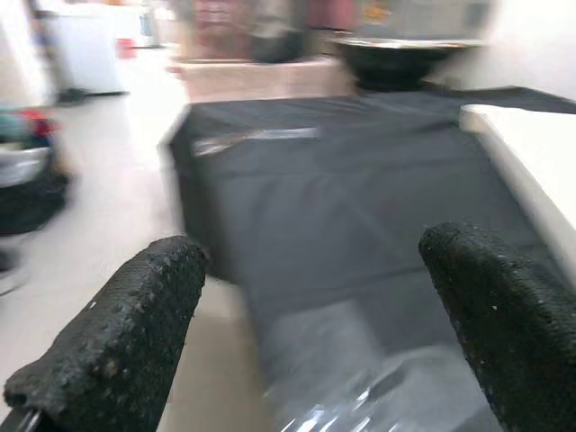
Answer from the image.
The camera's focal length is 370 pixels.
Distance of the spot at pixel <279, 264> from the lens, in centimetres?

About 31.0 cm.

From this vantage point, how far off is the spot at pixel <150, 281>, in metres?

Approximately 0.072 m.

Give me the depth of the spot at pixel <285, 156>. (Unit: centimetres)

It's 49.7 cm away.

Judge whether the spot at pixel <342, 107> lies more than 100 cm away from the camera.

Nope.

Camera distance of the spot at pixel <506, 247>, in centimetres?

Around 7.7 cm.

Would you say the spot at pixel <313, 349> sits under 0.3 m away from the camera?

Yep.

